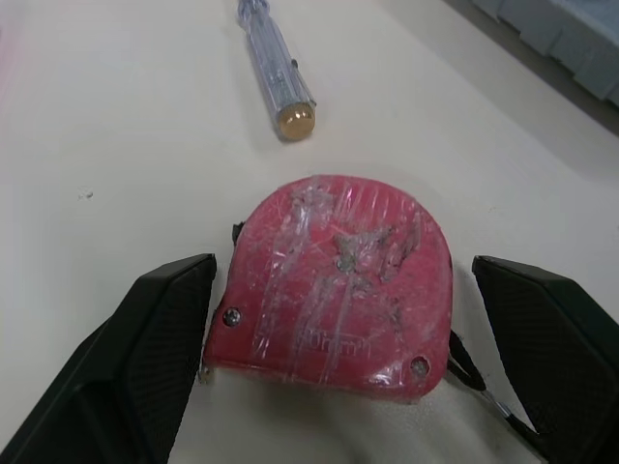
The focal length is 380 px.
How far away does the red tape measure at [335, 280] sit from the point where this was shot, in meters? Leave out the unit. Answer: 0.085
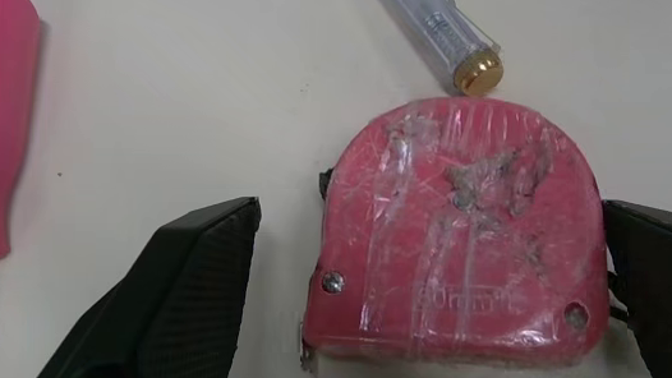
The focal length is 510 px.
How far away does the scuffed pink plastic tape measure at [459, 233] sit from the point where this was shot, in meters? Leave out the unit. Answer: 0.093
